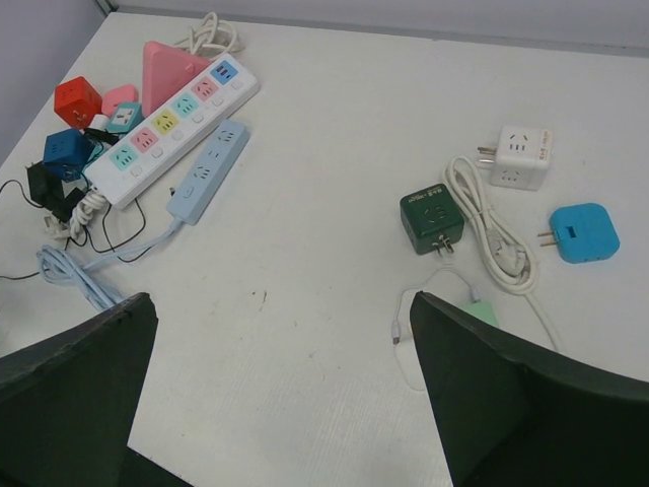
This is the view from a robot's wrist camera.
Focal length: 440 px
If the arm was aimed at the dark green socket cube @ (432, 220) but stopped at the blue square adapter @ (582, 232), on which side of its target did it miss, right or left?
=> right
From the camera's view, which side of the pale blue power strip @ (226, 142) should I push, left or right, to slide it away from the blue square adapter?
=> right
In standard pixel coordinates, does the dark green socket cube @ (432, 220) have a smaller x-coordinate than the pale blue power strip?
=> no
